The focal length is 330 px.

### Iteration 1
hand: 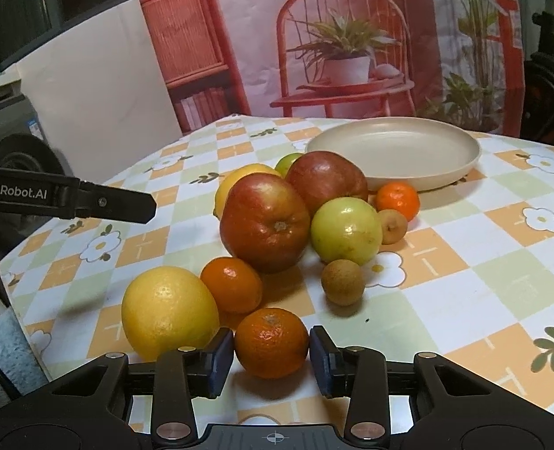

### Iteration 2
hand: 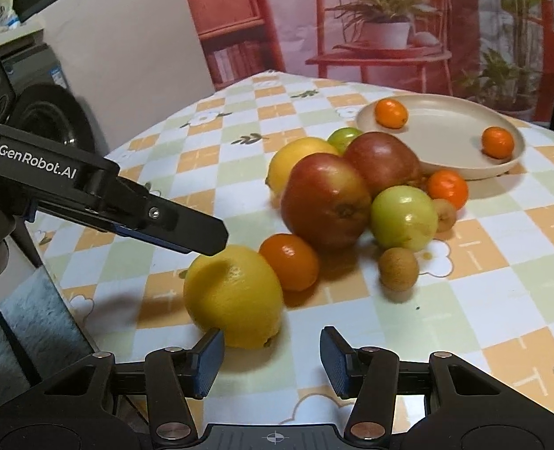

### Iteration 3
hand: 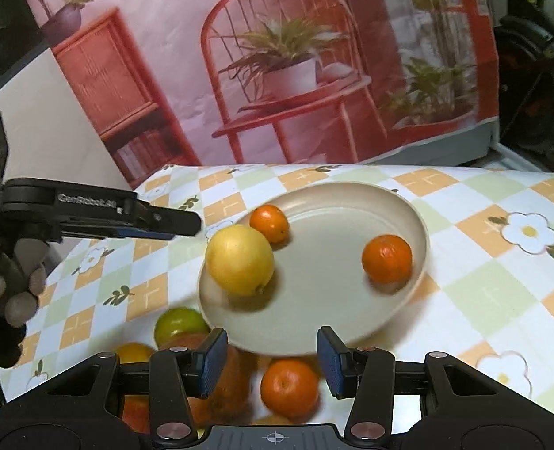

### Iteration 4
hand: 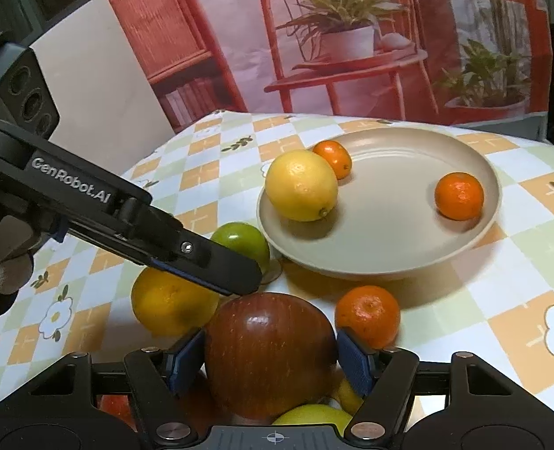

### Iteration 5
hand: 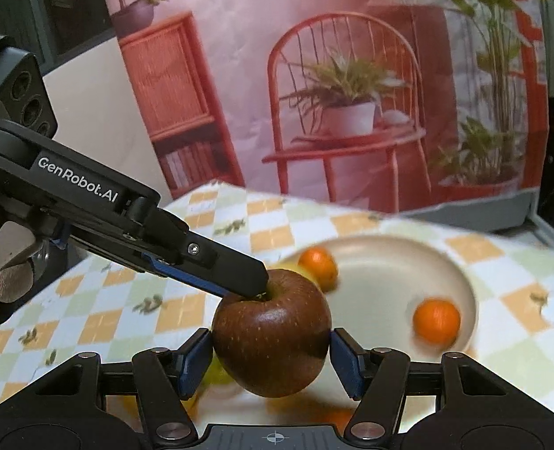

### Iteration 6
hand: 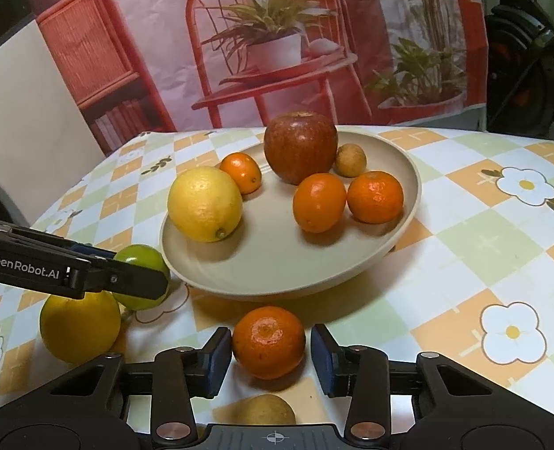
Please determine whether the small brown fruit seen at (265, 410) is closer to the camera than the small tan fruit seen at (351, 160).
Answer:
Yes
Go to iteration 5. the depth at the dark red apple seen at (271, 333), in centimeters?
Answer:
12.0cm
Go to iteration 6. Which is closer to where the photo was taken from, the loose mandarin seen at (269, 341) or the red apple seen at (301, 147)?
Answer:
The loose mandarin
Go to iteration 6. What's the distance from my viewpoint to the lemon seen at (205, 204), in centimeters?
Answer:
22.2cm
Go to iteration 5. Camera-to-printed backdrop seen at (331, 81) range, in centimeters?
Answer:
77.3cm
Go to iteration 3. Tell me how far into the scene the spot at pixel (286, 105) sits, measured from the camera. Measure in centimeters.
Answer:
83.8cm
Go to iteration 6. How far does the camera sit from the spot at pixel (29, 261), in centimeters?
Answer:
11.6cm
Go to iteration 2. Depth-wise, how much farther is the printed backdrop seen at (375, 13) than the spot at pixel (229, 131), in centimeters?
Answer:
31.1cm
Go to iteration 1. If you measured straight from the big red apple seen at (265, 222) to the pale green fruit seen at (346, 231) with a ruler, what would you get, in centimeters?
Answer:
5.0cm
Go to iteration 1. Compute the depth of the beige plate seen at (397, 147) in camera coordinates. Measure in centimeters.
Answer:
37.3cm
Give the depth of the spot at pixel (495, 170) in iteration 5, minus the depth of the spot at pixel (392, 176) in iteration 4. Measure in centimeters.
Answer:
60.5cm
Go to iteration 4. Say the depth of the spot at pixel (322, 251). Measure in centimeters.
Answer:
23.8cm
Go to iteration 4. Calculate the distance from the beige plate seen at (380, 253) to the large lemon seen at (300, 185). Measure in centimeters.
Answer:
7.4cm
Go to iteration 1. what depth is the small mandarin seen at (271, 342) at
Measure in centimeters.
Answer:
12.5cm
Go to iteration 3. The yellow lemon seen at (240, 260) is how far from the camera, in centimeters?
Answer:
25.0cm
